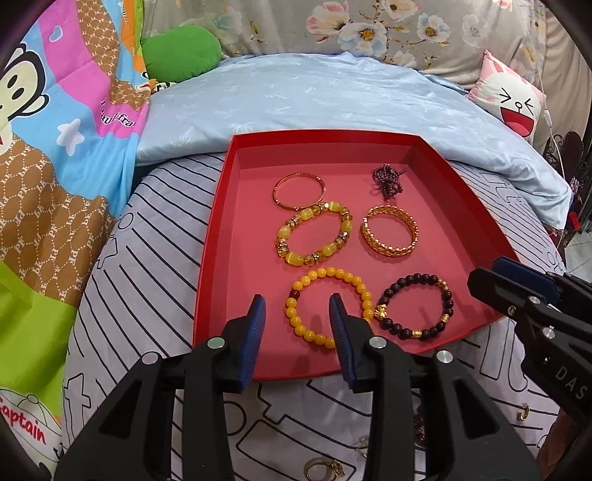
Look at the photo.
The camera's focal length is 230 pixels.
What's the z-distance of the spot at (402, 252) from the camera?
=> 7.2 inches.
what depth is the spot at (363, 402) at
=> 4.6 inches.
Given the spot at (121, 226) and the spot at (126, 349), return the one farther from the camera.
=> The spot at (121, 226).
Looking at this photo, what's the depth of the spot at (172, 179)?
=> 10.4 inches.
